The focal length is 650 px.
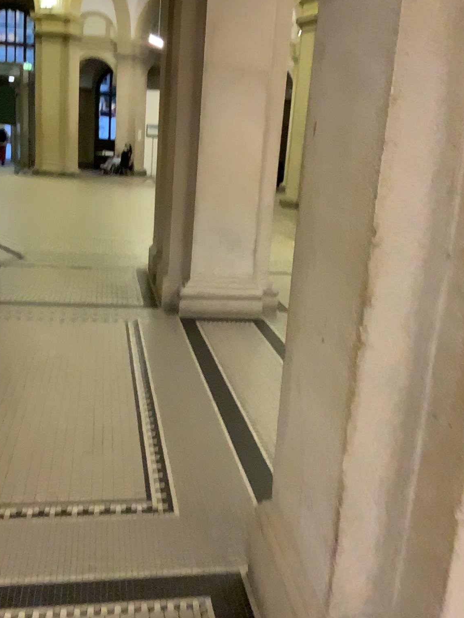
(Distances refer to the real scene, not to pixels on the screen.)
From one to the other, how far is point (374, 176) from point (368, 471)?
68cm

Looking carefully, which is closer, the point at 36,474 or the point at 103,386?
the point at 36,474

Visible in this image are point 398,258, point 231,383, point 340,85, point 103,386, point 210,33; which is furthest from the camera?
point 210,33

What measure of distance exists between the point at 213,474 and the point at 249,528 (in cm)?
56

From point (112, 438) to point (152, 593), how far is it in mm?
1109

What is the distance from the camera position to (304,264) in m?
1.79

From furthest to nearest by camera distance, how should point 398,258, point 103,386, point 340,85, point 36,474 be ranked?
1. point 103,386
2. point 36,474
3. point 340,85
4. point 398,258

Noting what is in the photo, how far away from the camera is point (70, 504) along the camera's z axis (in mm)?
2492

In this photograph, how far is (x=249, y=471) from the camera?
289 centimetres

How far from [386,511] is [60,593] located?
109 cm

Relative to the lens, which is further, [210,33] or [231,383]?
[210,33]

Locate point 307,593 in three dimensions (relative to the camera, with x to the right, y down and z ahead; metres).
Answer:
(0.19, 0.72, 1.67)

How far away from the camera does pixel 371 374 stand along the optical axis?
145cm

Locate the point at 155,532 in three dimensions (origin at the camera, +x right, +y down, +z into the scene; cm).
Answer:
(-28, 81, 237)

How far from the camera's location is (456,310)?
4.49 feet

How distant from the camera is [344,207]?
152 centimetres

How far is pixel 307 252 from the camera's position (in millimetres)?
1763

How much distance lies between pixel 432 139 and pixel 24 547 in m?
1.84

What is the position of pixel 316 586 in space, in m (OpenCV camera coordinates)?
(0.21, 0.69, 1.62)

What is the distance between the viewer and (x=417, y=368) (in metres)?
1.48

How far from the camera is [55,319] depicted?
4.90m

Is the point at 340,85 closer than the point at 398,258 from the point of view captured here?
No

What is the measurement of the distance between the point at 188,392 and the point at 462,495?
249cm
